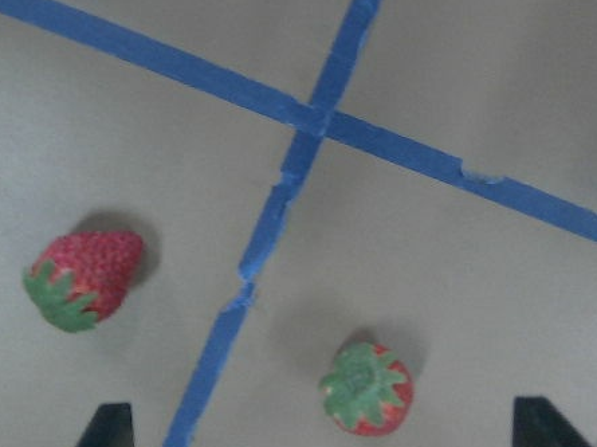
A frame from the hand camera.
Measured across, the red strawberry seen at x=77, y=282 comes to 3.8 centimetres.
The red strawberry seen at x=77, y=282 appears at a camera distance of 19.3 centimetres.
